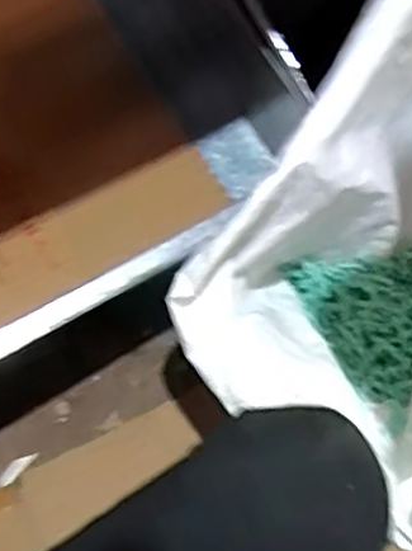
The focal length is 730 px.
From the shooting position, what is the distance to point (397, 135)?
952 millimetres

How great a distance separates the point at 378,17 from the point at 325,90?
0.316ft

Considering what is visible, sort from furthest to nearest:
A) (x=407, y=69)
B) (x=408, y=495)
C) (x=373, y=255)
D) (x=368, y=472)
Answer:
(x=373, y=255) > (x=407, y=69) > (x=408, y=495) > (x=368, y=472)

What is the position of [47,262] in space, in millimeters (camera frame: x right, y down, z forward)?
(-210, -18, 985)

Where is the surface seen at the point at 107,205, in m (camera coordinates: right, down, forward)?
(-0.134, -0.096, 1.009)

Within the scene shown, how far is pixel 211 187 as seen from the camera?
3.502ft

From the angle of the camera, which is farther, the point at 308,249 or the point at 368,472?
the point at 308,249

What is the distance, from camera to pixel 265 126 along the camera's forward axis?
1.110 metres

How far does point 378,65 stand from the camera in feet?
2.457

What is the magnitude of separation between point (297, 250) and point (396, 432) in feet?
0.901

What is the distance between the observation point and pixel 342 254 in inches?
39.23

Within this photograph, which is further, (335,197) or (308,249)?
(308,249)

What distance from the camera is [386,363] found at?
937mm

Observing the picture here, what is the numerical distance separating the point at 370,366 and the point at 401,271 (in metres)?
0.152

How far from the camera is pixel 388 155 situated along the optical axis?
3.012 ft

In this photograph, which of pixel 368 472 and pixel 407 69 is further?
pixel 407 69

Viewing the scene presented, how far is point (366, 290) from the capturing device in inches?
38.99

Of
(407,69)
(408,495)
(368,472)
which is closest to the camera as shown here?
(368,472)

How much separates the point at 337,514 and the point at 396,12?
1.816ft

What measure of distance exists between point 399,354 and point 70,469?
18.02 inches

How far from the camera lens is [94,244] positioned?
101.2 centimetres

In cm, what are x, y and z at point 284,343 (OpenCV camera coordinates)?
(9.3, 8.0, 85.9)

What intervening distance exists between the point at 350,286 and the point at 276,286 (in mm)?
102
